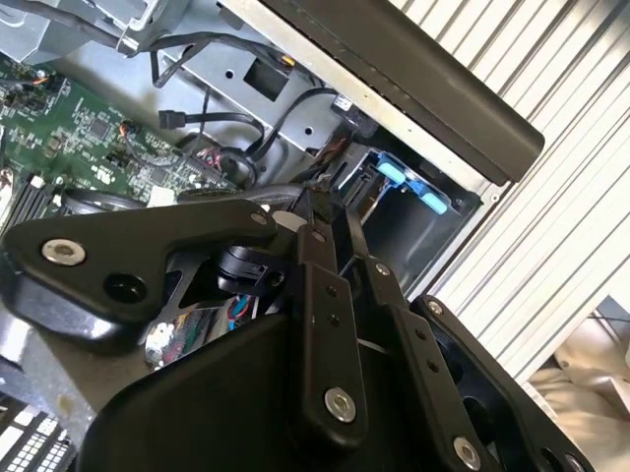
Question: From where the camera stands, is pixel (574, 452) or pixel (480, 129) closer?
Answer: pixel (574, 452)

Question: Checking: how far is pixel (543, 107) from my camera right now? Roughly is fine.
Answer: roughly 36 cm

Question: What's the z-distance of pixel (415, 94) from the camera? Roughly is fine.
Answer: roughly 19 cm

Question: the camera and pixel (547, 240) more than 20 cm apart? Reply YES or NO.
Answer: YES

